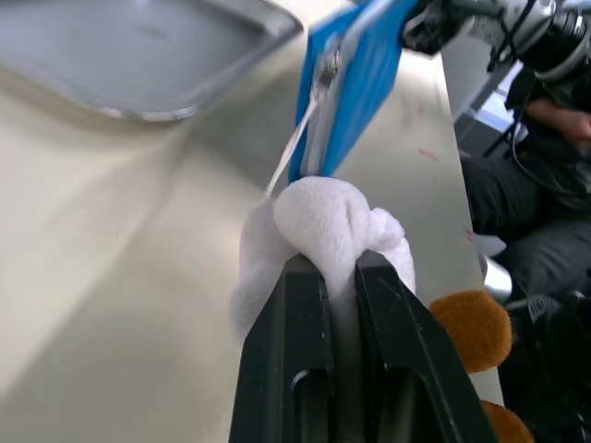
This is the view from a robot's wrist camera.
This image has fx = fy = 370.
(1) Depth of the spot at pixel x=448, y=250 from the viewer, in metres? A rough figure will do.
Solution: Around 0.24 m.
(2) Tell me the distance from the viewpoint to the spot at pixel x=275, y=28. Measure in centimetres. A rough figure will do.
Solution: Around 39 cm.
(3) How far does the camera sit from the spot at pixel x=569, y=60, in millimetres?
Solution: Around 368 mm.
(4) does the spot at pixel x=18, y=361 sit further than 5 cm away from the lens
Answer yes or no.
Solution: Yes.
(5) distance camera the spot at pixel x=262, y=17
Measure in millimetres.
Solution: Around 392 mm.
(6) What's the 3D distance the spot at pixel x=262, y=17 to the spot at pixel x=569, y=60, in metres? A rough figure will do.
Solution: Around 0.33 m.
